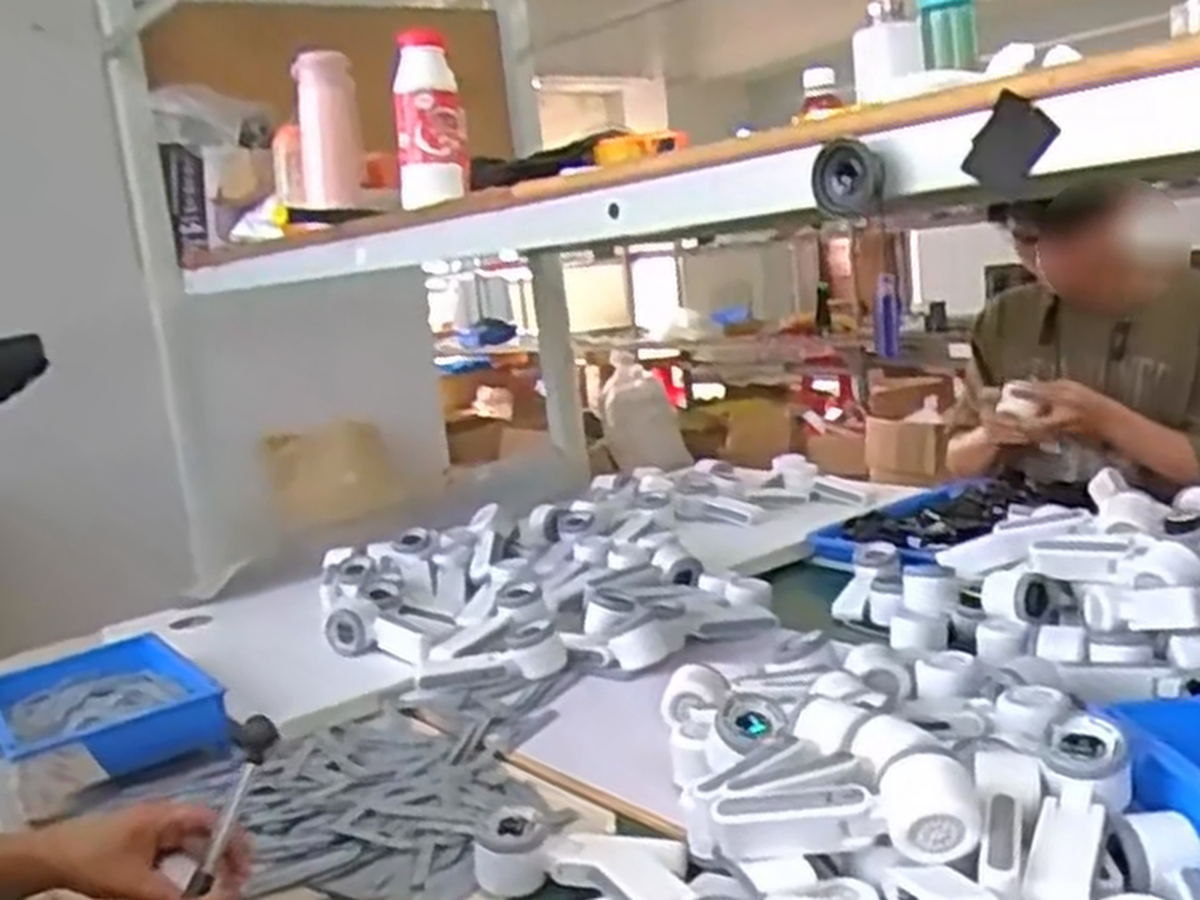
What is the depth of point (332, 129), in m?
1.45
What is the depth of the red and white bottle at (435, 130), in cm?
127.0
